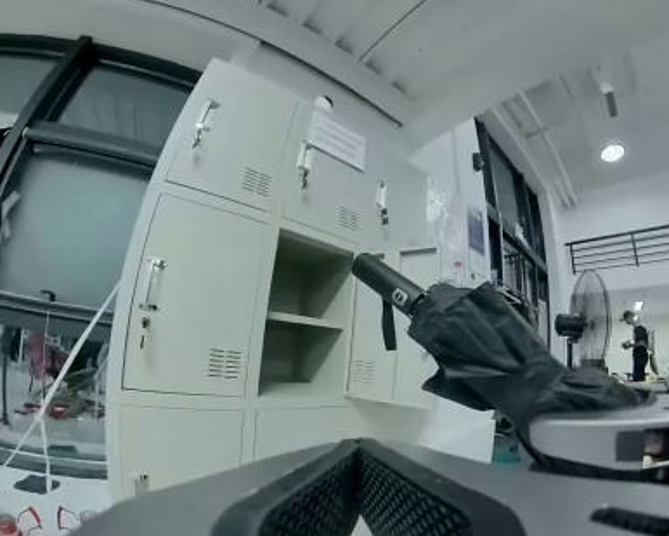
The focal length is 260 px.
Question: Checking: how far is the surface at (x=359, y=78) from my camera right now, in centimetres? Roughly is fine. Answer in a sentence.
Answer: The range from the camera to the surface at (x=359, y=78) is 156 centimetres.

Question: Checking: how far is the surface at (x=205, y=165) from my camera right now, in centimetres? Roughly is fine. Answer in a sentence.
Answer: The range from the camera to the surface at (x=205, y=165) is 58 centimetres.

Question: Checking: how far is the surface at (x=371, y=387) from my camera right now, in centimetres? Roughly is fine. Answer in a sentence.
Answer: The range from the camera to the surface at (x=371, y=387) is 63 centimetres.

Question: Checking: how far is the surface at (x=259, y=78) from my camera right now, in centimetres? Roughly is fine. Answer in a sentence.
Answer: The range from the camera to the surface at (x=259, y=78) is 72 centimetres.

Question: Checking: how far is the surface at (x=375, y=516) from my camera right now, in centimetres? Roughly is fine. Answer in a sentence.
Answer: The range from the camera to the surface at (x=375, y=516) is 7 centimetres.

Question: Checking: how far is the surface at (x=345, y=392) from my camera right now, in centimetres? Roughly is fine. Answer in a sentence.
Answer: The range from the camera to the surface at (x=345, y=392) is 66 centimetres.

